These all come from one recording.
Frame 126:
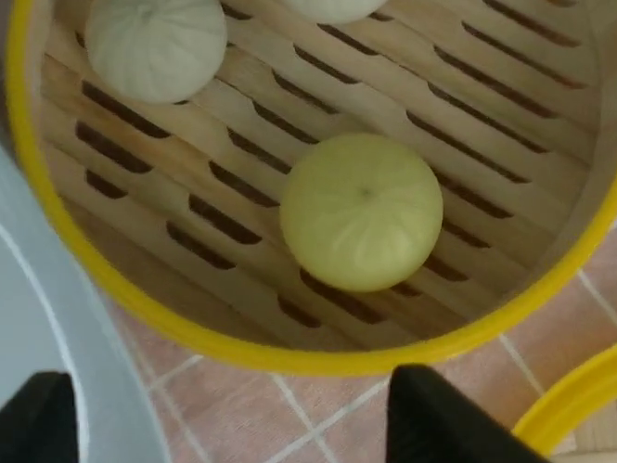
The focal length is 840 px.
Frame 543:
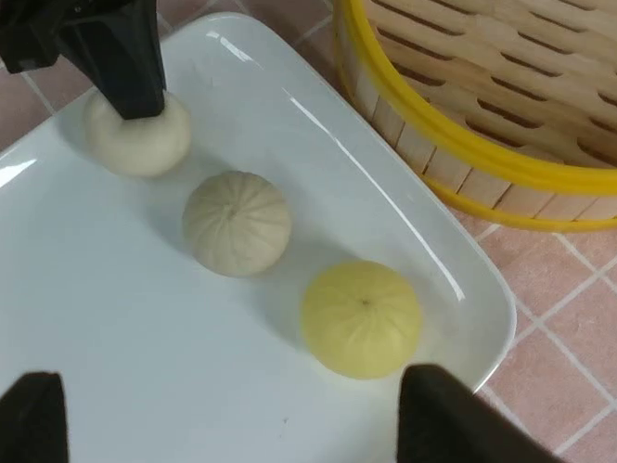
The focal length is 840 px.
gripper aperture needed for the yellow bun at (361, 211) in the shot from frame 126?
approximately 0.05m
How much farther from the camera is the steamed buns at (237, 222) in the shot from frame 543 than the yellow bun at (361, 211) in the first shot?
0.13m
